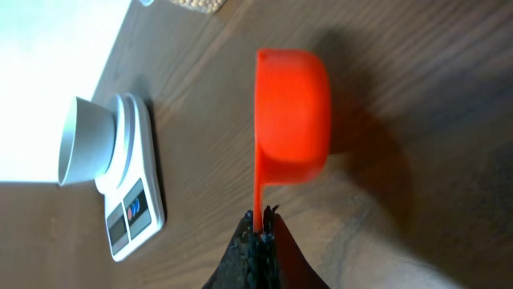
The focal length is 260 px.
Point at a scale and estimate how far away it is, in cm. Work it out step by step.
Location: (127, 183)
Endpoints: (97, 105), (121, 260)
Apparent size = √((121 - 97)² + (260 - 105)²) = 157 px
Real size ≈ 20.7 cm
Distance = focal length × real size / apparent size = 260 × 20.7 / 157 = 34.3 cm
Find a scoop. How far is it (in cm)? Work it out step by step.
Location: (292, 101)
Endpoints: (255, 140), (329, 141)
Apparent size = √((329 - 255)² + (141 - 140)²) = 74 px
Real size ≈ 3.0 cm
Distance = focal length × real size / apparent size = 260 × 3.0 / 74 = 10.5 cm
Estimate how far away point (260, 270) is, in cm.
6.3
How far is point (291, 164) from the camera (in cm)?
9.9
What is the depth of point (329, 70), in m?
0.159
